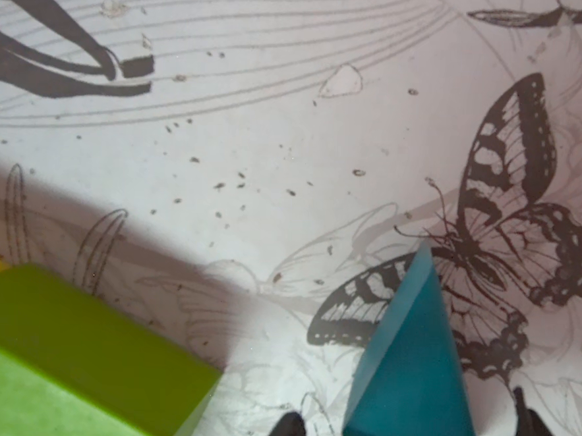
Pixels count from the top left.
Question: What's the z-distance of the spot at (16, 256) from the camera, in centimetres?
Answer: About 15.0 cm

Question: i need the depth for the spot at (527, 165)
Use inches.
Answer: About 4.2 in

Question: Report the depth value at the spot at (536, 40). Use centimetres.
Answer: About 10.2 cm

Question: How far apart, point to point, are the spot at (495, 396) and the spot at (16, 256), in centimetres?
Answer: About 14.0 cm

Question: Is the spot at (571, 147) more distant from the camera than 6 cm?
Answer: Yes

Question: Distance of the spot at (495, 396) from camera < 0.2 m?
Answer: Yes

